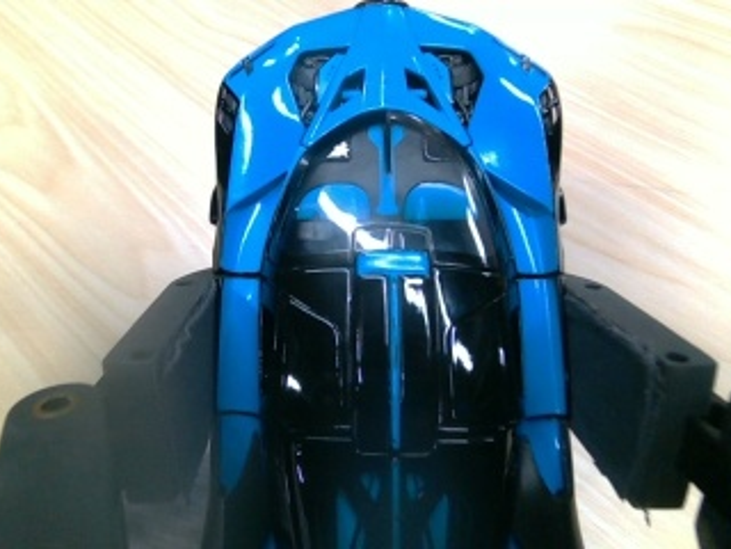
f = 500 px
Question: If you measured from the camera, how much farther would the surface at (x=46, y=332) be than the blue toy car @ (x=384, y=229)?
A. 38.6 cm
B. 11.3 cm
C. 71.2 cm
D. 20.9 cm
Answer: B

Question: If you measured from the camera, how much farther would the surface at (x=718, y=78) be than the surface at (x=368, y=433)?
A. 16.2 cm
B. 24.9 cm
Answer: A

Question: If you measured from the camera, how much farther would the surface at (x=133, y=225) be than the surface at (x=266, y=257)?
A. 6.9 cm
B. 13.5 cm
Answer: B

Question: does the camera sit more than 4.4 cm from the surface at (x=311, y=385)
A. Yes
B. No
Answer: A

